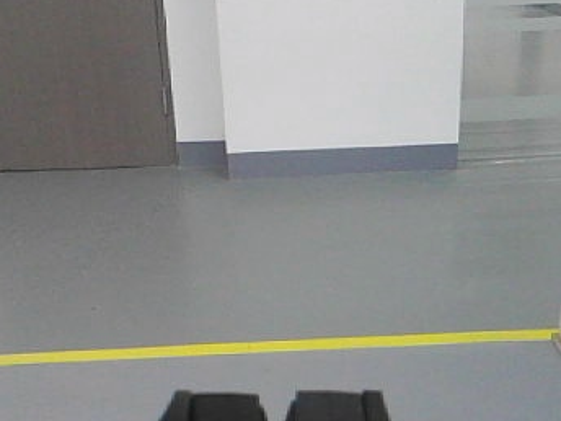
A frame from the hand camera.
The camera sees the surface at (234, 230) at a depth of 275.5cm.
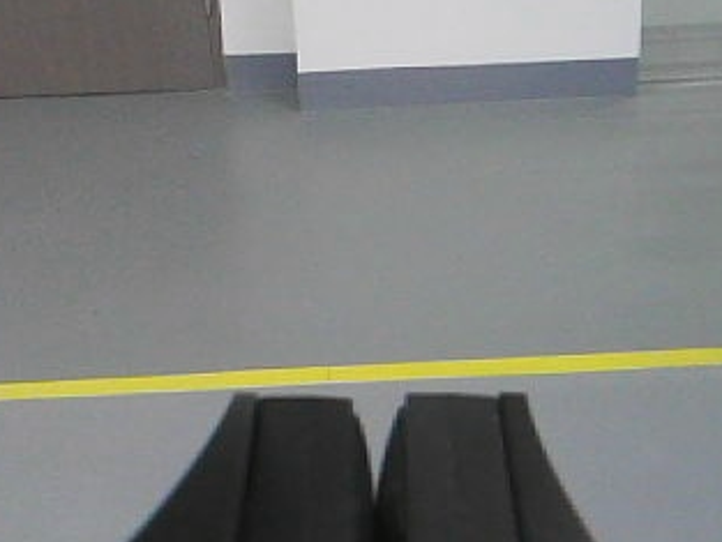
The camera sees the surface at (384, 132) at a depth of 295.9cm.
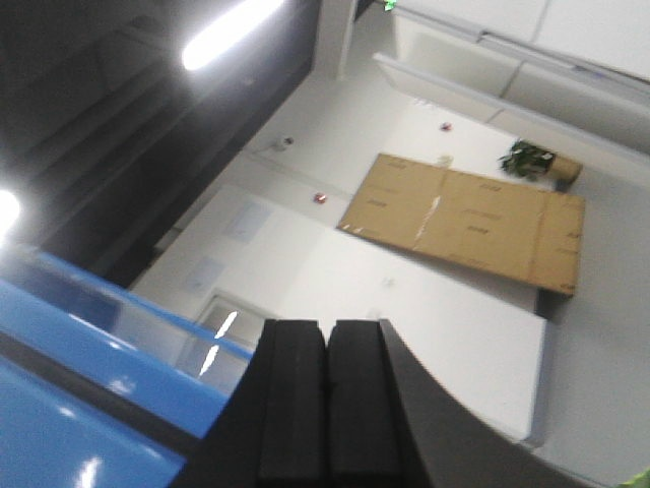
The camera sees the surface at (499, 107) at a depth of 242.6cm.
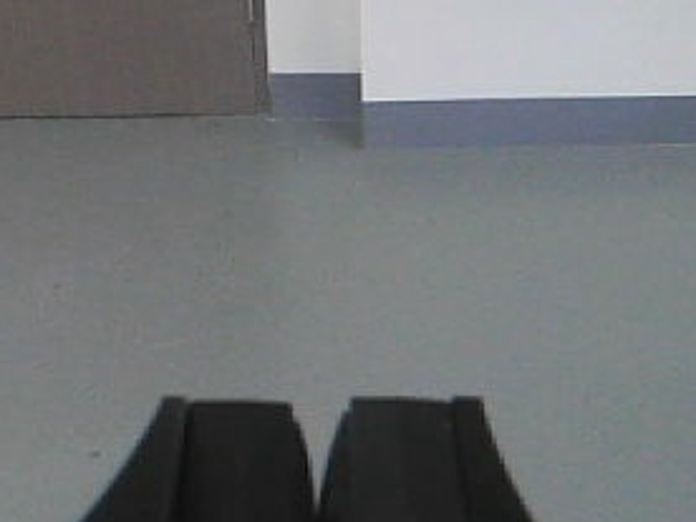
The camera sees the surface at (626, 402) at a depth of 178.8cm.
